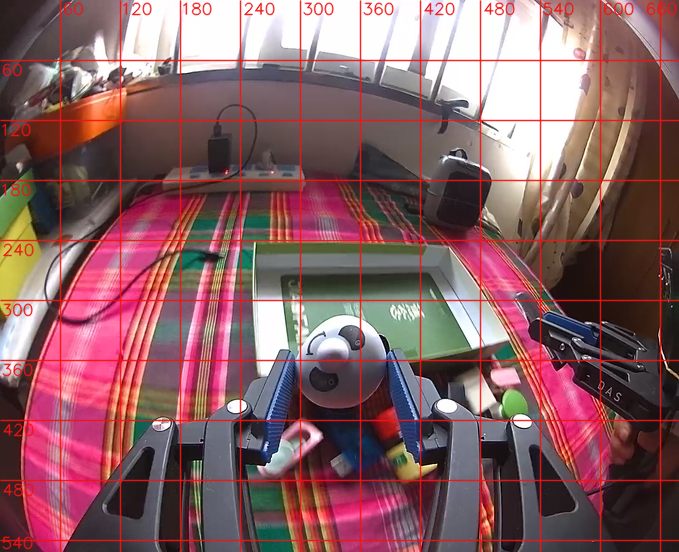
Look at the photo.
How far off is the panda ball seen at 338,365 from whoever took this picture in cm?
10.6 centimetres
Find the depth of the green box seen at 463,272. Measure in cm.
29.6 centimetres
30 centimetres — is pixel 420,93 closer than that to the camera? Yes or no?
No
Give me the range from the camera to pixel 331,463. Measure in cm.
14.7 centimetres
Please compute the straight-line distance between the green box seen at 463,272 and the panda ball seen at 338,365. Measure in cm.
25.0 centimetres
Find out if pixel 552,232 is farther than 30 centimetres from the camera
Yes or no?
Yes
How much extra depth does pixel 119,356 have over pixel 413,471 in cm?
3.1 centimetres
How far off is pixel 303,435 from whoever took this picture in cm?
14.9 centimetres
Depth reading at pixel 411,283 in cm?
30.7 centimetres
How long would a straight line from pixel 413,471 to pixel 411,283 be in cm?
21.8 centimetres
